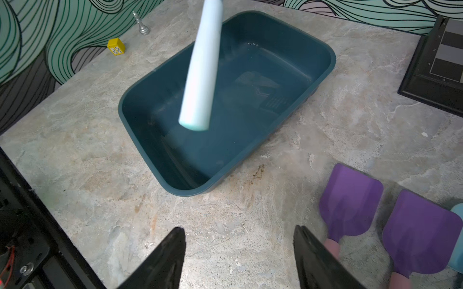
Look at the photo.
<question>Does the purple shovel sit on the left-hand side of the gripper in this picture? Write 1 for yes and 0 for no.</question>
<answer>0</answer>
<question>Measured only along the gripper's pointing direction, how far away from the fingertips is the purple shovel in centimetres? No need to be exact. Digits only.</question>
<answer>11</answer>
